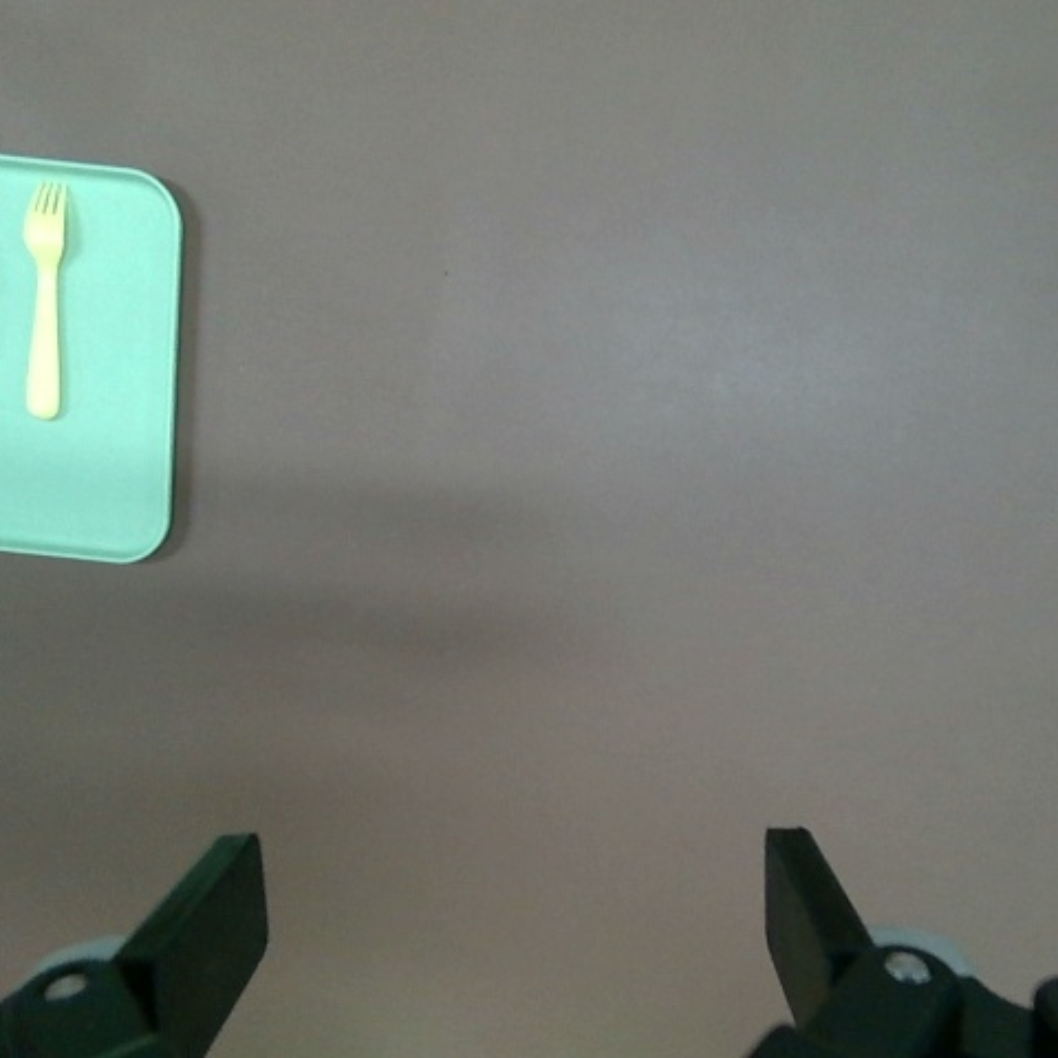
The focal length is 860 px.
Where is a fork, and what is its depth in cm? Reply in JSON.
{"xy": [45, 225], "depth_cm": 56.5}
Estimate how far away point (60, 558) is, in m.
0.61
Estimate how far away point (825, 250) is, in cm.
57.0
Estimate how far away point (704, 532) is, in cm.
59.8
